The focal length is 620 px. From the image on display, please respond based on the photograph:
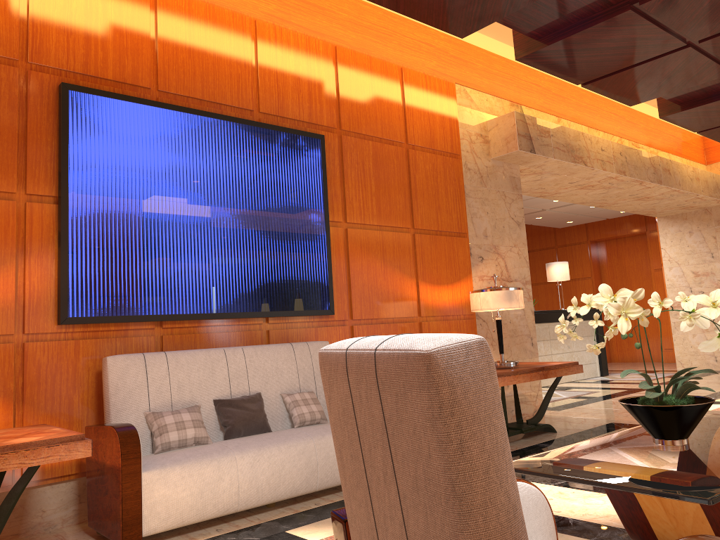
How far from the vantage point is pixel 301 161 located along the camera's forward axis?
4865mm

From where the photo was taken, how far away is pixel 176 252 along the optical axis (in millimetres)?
4077

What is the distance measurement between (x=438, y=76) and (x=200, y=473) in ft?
14.7

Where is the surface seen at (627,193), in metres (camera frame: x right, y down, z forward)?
(3.88, -0.74, 9.03)

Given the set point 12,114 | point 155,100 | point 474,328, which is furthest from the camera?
point 474,328

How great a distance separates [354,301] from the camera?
16.6 ft

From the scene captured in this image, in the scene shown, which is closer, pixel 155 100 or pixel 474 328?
pixel 155 100

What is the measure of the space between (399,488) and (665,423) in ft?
5.25

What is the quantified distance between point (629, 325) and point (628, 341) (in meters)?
12.2

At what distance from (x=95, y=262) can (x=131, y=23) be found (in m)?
1.65

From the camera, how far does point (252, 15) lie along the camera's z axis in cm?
486

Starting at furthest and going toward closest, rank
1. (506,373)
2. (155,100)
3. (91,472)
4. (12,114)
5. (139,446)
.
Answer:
1. (506,373)
2. (155,100)
3. (12,114)
4. (91,472)
5. (139,446)

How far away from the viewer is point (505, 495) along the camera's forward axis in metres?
0.93

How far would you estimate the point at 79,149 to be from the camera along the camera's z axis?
12.3 feet

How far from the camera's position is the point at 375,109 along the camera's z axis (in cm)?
557

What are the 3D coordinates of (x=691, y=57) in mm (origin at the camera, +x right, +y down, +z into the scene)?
(3032, -1718, 5699)

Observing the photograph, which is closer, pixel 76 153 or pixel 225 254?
pixel 76 153

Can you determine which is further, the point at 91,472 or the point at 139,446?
the point at 91,472

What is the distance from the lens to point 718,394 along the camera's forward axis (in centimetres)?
737

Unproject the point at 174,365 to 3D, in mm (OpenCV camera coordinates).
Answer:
(-1113, 723, 3728)

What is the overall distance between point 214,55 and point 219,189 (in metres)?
1.02

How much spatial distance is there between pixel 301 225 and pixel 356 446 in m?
3.60

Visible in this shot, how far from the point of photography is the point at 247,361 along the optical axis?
4045 mm
